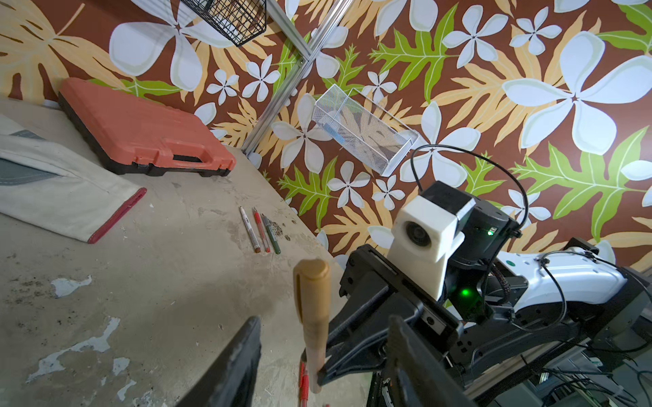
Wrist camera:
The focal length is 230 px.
**Question:** I'd like the distance from the camera to pixel (321, 160). Use metres. No need to be exact.
**Answer:** It's roughly 0.79 metres from the lens.

**Question:** I'd like the distance from the camera to pixel (160, 302). Use metres. No need to be exact.
**Answer:** It's roughly 0.29 metres from the lens.

**Question:** I'd like the distance from the camera to pixel (489, 85). Use metres. No need to be exact.
**Answer:** It's roughly 0.59 metres from the lens.

**Question:** I'd like the distance from the camera to pixel (328, 140). Use metres. No need to be exact.
**Answer:** It's roughly 0.77 metres from the lens.

**Question:** I'd like the distance from the camera to pixel (216, 334). Use metres. No need to be exact.
**Answer:** It's roughly 0.31 metres from the lens.

**Question:** I'd like the distance from the camera to pixel (274, 26). Use metres. No need to be exact.
**Answer:** It's roughly 0.62 metres from the lens.

**Question:** Estimate the camera's range to pixel (116, 253). Use metres. No need to be exact.
**Answer:** Depth: 0.29 metres.

**Question:** What's the spatial distance between pixel (216, 334) and pixel (116, 253)? Use metres. No need to be exact.
**Answer:** roughly 0.16 metres

